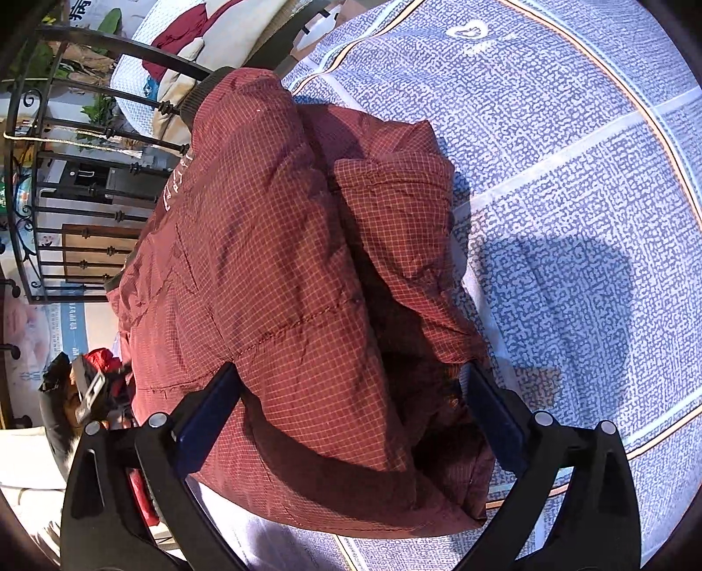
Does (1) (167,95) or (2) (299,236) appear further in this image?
(1) (167,95)

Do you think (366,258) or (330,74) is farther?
(330,74)

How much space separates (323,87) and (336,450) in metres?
0.22

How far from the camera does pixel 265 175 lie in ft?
0.31

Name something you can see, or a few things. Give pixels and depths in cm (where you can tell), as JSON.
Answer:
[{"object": "jacket", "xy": [285, 264], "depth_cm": 8.8}, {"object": "bedcover", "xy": [592, 198]}, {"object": "bright red garment", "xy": [103, 358]}]

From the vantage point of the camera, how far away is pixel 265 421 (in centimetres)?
9.4

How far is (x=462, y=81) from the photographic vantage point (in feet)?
0.35

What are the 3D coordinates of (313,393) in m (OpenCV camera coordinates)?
(-0.011, 0.035, 0.082)

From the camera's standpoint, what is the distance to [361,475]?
76 millimetres

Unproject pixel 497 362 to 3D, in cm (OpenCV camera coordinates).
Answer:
(7.0, 3.5, 10.9)

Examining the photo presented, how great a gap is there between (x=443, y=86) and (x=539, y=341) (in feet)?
0.47

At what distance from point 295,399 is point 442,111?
0.509 ft

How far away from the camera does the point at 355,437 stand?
0.255 feet

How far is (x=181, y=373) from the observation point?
143mm

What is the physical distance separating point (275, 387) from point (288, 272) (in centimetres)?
4.1

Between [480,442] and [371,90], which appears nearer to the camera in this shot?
[480,442]

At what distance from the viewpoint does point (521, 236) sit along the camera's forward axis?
102 mm

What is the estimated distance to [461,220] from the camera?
11.7 cm
